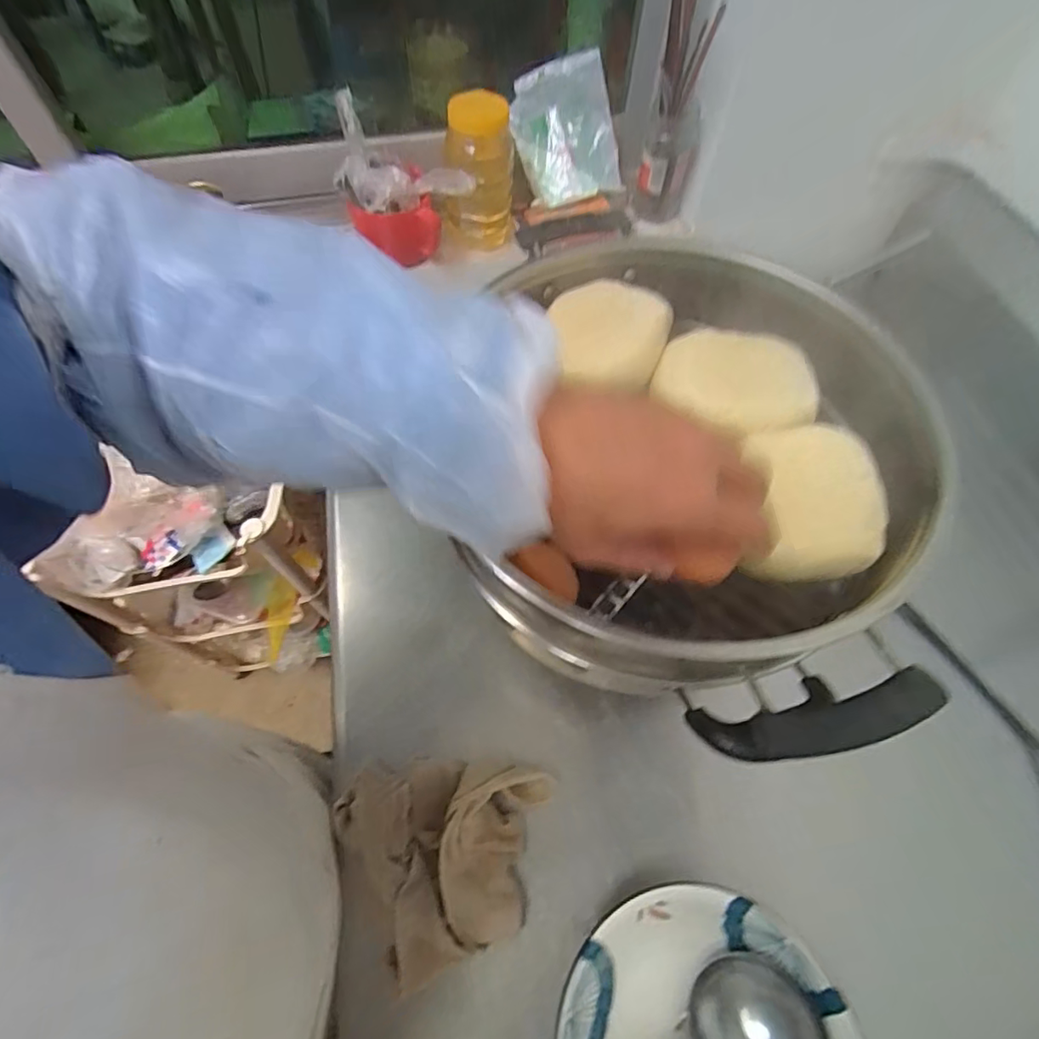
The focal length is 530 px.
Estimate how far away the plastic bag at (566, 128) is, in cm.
70.5
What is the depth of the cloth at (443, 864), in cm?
44.3
